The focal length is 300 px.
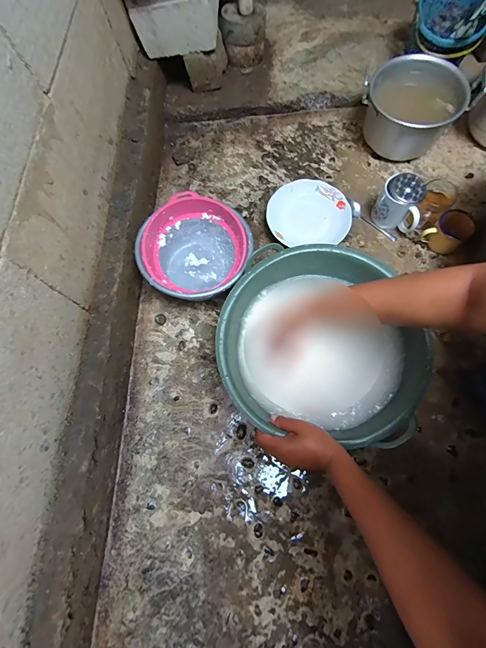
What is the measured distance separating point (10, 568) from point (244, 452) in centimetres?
37.2

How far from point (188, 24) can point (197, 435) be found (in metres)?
0.928

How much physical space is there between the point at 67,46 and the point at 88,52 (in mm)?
76

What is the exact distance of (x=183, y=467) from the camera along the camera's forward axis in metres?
0.588

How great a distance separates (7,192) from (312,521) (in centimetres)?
70.2

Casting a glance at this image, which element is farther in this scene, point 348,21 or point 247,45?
point 348,21

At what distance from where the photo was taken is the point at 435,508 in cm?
55.8

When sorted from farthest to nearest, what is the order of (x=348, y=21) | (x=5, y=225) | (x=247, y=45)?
(x=348, y=21), (x=247, y=45), (x=5, y=225)

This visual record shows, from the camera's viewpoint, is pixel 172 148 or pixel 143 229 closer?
pixel 143 229

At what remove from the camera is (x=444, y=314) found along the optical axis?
0.370 m

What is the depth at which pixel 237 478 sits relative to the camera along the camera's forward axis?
58.3 centimetres

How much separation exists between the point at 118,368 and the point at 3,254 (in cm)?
28.6

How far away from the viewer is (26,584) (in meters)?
0.406

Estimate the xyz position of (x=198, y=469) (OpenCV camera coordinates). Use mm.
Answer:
(-88, 286, 588)

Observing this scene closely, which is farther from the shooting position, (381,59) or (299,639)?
(381,59)

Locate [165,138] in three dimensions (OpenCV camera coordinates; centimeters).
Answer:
(-21.6, -51.4, 82.9)

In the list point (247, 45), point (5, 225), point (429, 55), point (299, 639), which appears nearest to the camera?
point (5, 225)

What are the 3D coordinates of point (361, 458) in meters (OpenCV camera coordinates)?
(0.231, 0.261, 0.582)

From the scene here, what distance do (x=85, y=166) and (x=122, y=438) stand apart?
0.516 m

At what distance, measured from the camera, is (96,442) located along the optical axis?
19.89 inches

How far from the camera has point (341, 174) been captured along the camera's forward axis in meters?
0.774

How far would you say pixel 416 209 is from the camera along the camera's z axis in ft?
2.109

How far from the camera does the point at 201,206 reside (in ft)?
2.140
